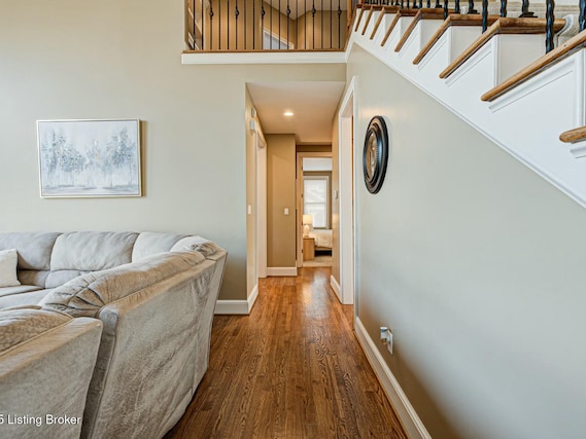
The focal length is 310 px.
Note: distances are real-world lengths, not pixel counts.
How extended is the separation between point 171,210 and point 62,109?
1593mm

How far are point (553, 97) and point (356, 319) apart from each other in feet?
7.63

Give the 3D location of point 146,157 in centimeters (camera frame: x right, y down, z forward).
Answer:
(-156, -66, 329)

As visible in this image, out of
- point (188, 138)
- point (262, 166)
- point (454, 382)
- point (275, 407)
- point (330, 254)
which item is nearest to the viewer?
point (454, 382)

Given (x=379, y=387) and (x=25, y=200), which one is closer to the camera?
(x=379, y=387)

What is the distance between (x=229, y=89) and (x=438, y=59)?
2612 millimetres

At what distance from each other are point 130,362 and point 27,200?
3354 millimetres

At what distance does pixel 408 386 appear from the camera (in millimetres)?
1488

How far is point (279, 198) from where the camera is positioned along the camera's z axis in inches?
207

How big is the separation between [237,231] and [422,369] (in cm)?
233

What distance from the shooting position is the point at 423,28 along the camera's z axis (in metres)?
1.22

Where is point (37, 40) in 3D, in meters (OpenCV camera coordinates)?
(-2.75, -1.93, 3.33)

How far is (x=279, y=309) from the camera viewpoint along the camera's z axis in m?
3.45

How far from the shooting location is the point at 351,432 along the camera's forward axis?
1510mm

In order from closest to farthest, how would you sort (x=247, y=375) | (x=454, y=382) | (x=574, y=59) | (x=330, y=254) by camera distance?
(x=574, y=59) < (x=454, y=382) < (x=247, y=375) < (x=330, y=254)

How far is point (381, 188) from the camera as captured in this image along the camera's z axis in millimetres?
1934

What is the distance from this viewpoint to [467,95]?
93 centimetres

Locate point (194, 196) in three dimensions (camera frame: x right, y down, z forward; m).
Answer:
(-1.06, -0.24, 3.30)

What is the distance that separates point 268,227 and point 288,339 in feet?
9.27

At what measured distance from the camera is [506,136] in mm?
767

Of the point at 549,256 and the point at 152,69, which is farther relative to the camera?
the point at 152,69

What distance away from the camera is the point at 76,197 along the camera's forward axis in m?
3.34

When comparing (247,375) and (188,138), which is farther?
(188,138)
